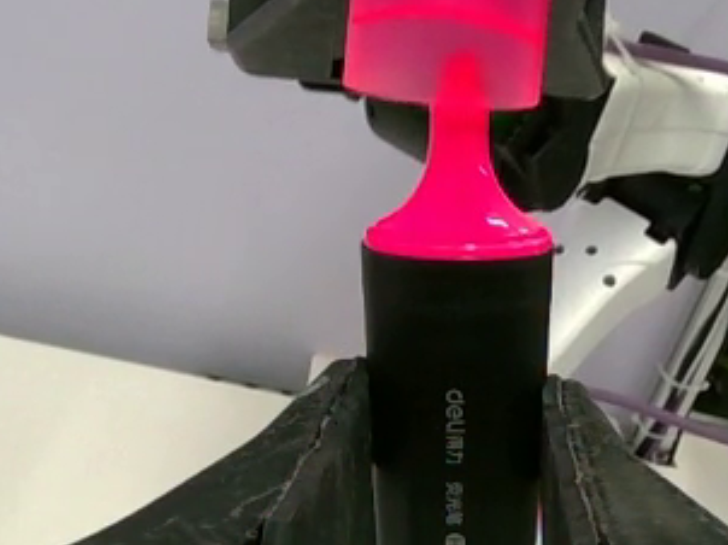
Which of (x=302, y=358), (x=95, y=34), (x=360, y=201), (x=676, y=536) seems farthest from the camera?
(x=302, y=358)

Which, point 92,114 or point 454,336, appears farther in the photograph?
point 92,114

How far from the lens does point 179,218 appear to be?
0.753m

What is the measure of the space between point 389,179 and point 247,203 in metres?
0.110

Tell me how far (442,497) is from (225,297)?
67.8cm

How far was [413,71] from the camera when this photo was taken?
0.128m

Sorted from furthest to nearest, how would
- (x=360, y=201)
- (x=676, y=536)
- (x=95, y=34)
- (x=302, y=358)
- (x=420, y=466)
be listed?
1. (x=302, y=358)
2. (x=360, y=201)
3. (x=95, y=34)
4. (x=420, y=466)
5. (x=676, y=536)

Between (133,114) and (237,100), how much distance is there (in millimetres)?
76

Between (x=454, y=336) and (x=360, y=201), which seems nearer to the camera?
(x=454, y=336)

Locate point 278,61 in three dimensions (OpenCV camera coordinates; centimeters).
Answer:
(-1.5, -3.9, 18.0)

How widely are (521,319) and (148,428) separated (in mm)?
600

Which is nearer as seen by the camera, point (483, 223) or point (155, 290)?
point (483, 223)

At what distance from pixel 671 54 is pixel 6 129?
493 millimetres

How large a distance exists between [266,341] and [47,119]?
0.777ft

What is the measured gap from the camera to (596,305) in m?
0.507

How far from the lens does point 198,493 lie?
93 millimetres

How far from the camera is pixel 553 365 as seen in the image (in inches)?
19.74

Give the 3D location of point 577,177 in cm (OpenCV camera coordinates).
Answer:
(7.7, -3.4, 33.7)

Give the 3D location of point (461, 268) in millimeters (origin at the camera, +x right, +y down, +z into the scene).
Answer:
(14, 0, 130)

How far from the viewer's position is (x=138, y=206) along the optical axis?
749mm

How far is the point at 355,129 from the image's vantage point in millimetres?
714

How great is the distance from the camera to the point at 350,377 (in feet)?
0.455

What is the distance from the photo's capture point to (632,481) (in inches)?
3.97
